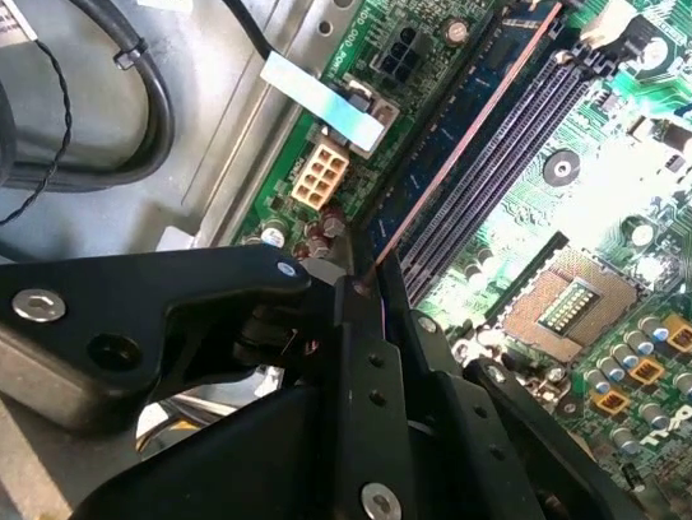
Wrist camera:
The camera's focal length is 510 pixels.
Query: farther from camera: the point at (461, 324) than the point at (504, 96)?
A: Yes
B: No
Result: A: Yes
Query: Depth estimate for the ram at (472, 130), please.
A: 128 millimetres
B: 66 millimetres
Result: A: 128 millimetres
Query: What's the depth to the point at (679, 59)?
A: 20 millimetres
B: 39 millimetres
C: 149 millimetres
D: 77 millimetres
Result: C: 149 millimetres
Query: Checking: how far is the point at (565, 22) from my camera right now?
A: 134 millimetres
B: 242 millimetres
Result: A: 134 millimetres
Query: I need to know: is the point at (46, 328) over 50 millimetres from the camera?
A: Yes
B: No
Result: A: Yes
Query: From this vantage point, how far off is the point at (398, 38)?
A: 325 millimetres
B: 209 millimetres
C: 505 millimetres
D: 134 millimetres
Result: D: 134 millimetres
